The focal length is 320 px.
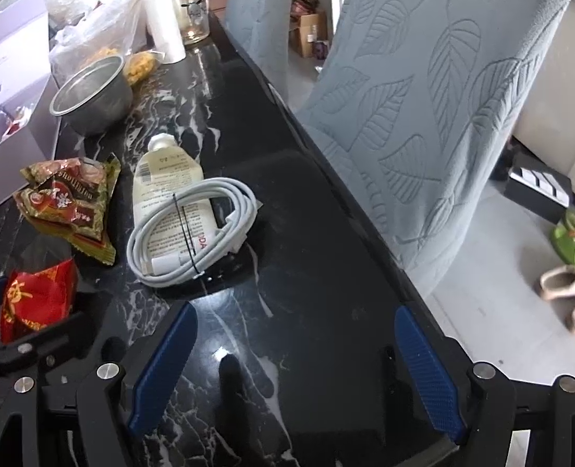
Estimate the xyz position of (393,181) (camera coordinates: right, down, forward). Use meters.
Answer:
(0.147, -0.071, 0.424)

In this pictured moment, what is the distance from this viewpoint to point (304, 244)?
172 millimetres

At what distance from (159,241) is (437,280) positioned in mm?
429

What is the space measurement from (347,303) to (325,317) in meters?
0.013

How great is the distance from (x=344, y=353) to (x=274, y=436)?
0.155 feet

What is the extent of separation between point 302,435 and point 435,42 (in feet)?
1.426

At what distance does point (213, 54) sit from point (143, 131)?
197 millimetres

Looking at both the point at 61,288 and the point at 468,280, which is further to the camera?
the point at 468,280

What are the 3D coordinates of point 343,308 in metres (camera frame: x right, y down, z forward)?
(0.026, 0.035, 0.145)

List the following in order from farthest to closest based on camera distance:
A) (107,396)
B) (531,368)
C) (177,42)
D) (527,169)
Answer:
(527,169) → (531,368) → (177,42) → (107,396)

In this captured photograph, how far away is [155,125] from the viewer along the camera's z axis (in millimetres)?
278

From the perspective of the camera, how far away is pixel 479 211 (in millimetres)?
1088

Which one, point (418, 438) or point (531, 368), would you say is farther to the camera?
point (531, 368)

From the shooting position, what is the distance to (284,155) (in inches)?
8.74

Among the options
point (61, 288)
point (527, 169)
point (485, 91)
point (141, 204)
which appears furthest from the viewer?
point (527, 169)

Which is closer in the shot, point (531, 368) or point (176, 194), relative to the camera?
point (176, 194)

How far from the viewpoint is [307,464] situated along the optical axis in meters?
0.103

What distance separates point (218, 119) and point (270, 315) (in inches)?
7.47

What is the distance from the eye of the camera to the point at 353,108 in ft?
1.627

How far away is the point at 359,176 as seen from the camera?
1.599ft

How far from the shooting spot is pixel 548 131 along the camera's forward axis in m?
0.990

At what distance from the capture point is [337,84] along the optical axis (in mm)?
528

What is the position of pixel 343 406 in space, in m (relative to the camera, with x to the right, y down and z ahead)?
(0.022, 0.071, 0.117)
